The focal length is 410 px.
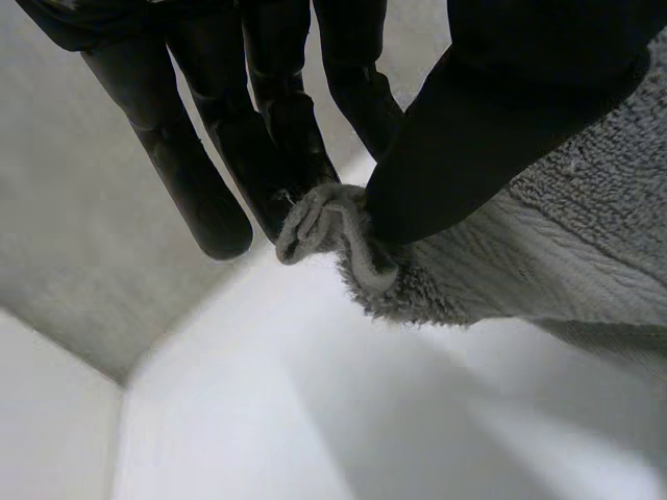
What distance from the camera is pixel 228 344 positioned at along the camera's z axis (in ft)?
1.499

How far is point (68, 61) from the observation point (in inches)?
18.35

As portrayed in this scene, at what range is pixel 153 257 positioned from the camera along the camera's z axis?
56.5 centimetres

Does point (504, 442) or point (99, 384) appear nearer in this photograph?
point (504, 442)

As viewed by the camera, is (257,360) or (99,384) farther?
(99,384)

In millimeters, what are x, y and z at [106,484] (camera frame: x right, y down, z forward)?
(-227, 232, 405)

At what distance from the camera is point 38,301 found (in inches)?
20.68

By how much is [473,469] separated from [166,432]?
325 mm

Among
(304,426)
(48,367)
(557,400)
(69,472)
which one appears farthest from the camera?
(48,367)

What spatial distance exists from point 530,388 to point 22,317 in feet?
1.943

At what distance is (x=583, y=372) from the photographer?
20.2cm

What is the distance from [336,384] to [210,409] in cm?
15.4

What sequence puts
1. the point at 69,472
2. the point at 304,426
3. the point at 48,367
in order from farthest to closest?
1. the point at 48,367
2. the point at 69,472
3. the point at 304,426

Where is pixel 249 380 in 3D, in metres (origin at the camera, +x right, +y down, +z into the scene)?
(-0.079, 0.118, 0.379)

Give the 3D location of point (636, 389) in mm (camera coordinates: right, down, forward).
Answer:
(136, 61, 182)

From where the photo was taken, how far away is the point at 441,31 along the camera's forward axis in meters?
0.632

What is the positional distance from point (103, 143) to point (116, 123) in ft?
0.095

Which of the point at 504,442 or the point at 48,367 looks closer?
the point at 504,442

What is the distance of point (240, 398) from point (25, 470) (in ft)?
0.630

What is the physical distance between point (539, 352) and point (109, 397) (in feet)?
1.727

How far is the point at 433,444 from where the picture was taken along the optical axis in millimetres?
224

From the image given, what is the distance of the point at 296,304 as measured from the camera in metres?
0.427

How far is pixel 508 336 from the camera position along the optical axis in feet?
0.800
